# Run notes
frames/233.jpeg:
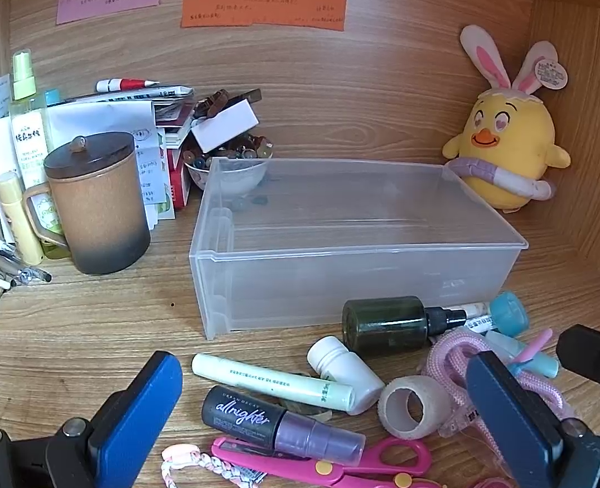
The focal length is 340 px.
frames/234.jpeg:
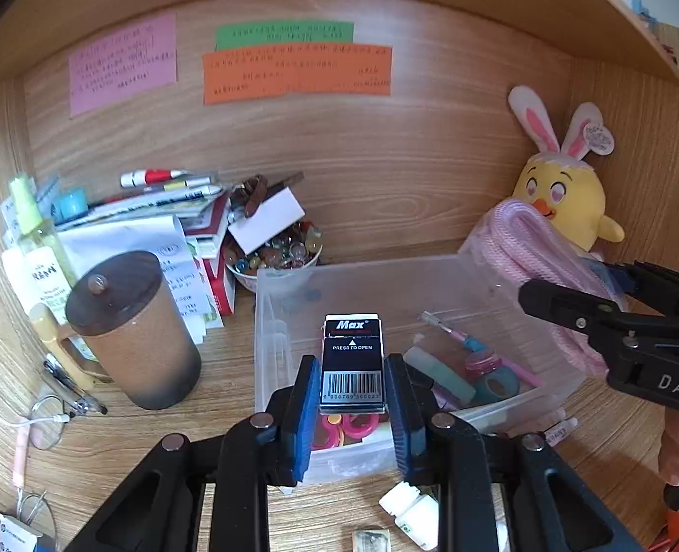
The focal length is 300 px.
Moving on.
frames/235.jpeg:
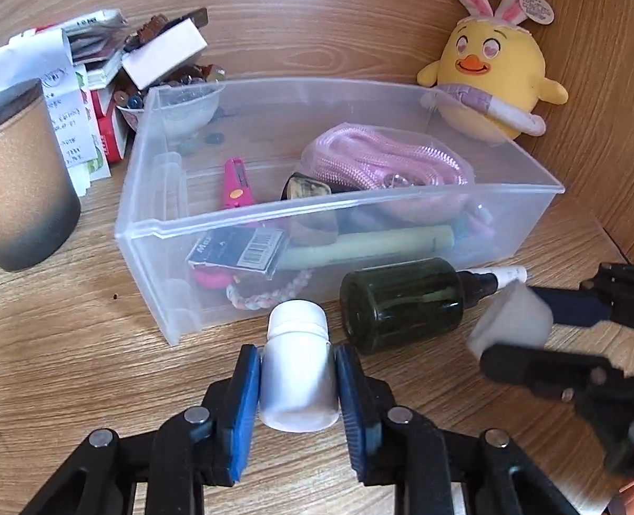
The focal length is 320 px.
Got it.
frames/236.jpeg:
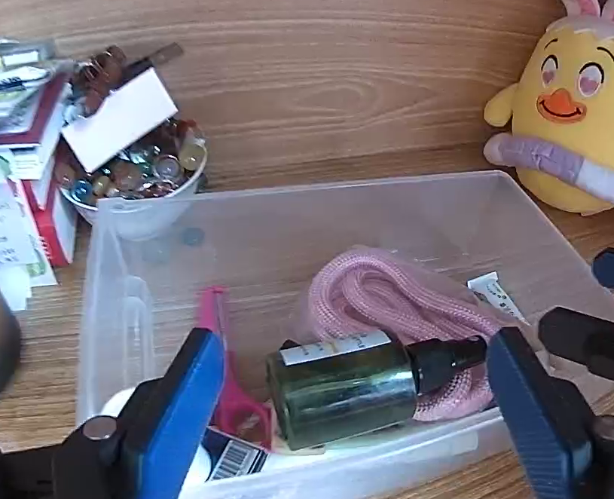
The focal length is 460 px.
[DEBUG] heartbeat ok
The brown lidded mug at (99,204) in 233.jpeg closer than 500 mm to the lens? Yep.
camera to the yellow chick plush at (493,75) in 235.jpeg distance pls The depth is 290 mm.
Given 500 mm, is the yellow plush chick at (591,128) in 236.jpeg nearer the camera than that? Yep.
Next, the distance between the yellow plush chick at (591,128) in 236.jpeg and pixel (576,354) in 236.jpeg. I'd say 251 mm.
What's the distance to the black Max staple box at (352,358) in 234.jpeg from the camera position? I'd say 125 mm.
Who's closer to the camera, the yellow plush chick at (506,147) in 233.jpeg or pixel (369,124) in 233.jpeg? The yellow plush chick at (506,147) in 233.jpeg sits closer.
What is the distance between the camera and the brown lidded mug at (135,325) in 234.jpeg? About 164 mm.
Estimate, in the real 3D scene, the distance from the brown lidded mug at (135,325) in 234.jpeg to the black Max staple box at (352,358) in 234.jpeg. The distance is about 148 mm.
